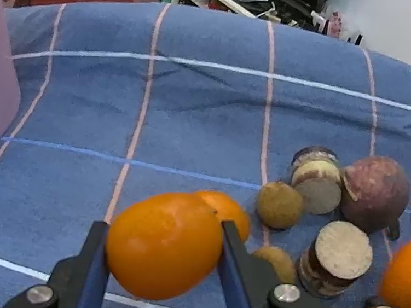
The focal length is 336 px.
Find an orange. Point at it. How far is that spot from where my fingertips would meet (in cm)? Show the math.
Where the fingertips would meet: pixel (162, 233), depth ≈ 13.1 cm
Orange: pixel (164, 245), depth ≈ 9.5 cm
Ahead = object depth - fingertip depth = 9.5 - 13.1 = -3.6 cm
Right of the fingertips ≈ 0.1 cm
Down from the fingertips ≈ -0.5 cm
Distance = sqrt(ahead^2 + right^2 + down^2) = sqrt((-3.6)^2 + 0.1^2 + (-0.5)^2) = 3.6 cm
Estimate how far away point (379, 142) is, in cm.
22.4
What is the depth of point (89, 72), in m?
0.259
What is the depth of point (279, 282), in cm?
8.4
